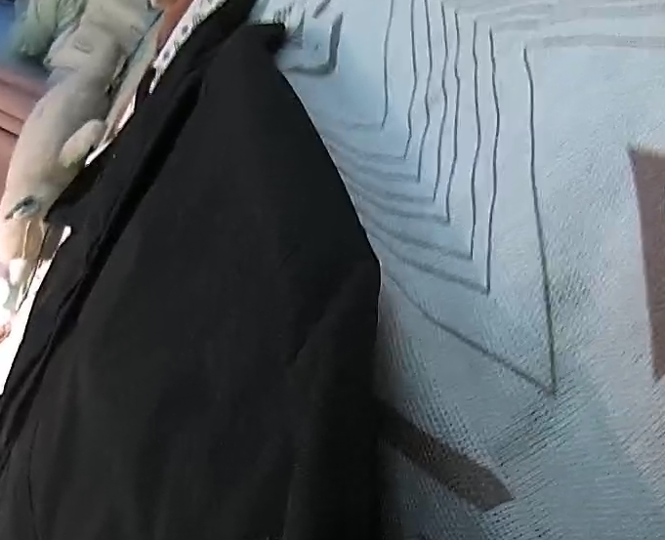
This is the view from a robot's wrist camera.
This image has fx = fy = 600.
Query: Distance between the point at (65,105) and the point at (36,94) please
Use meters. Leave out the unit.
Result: 0.32
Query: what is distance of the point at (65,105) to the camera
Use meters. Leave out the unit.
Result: 1.33
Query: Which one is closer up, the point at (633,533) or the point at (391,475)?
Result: point at (633,533)
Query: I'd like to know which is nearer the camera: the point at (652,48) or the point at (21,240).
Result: point at (652,48)
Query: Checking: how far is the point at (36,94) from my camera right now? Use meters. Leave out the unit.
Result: 1.54
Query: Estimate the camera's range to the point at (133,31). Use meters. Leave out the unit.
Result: 1.50
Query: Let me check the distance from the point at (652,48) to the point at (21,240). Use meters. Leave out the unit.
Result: 1.36
